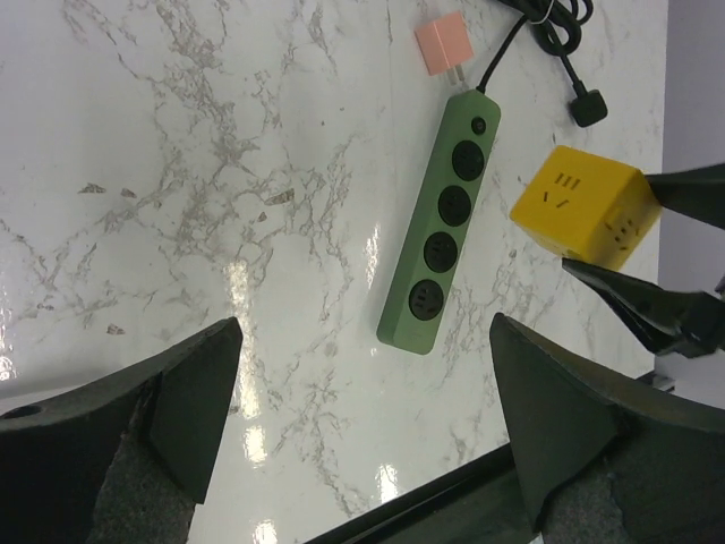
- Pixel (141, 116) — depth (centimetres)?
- 28.7 centimetres.
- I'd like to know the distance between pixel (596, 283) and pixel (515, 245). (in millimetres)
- Roughly 236 millimetres in a straight line.
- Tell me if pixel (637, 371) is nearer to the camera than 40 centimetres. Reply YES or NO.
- NO.
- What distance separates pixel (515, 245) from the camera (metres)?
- The camera is 0.504 metres from pixel (515, 245).
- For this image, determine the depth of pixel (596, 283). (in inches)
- It's roughly 10.8 inches from the lens.
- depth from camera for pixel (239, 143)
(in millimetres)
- I'd estimate 324 millimetres.
